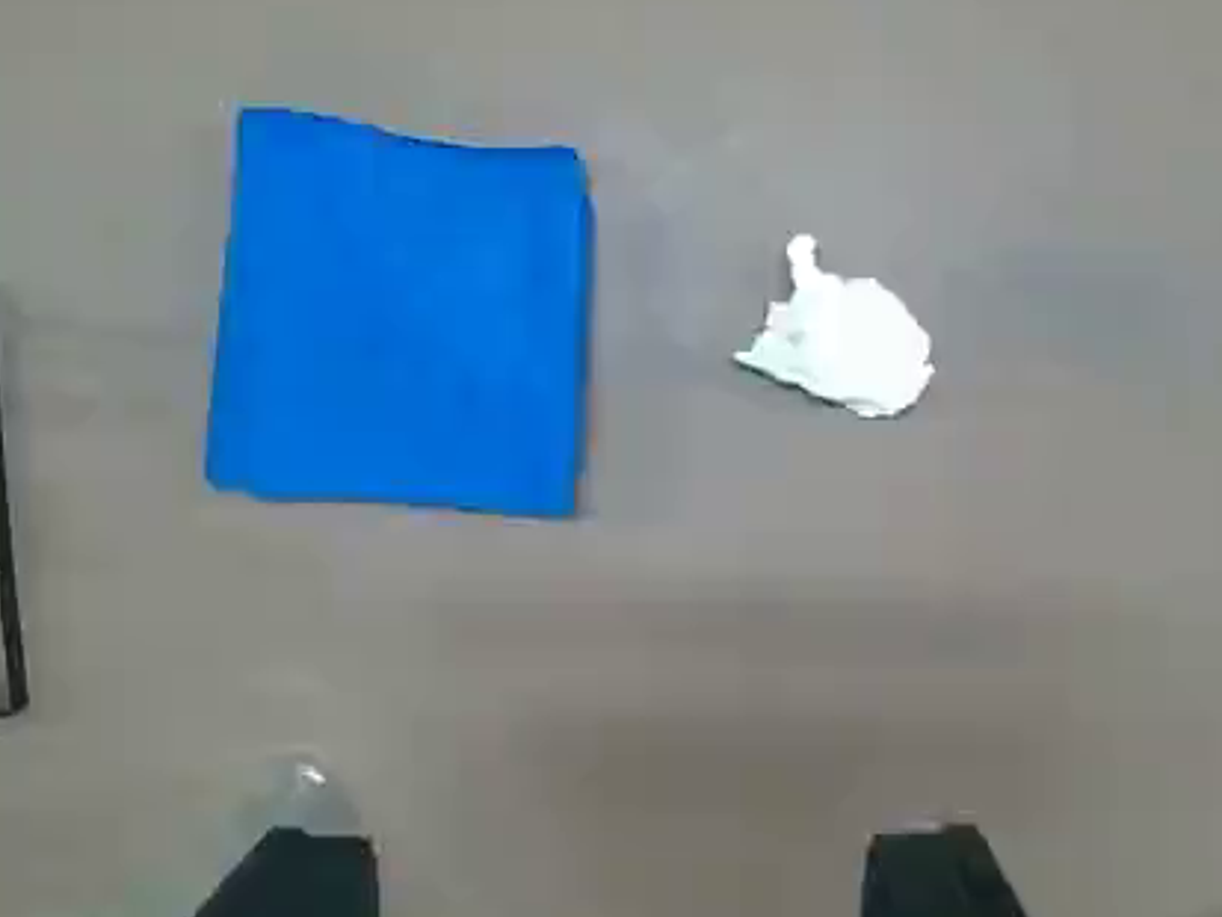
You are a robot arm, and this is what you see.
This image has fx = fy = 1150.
For my lab report, what is the width of the blue folded cloth? Give it in metres. Reply in plain English.
Probably around 0.18 m.
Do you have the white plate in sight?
No.
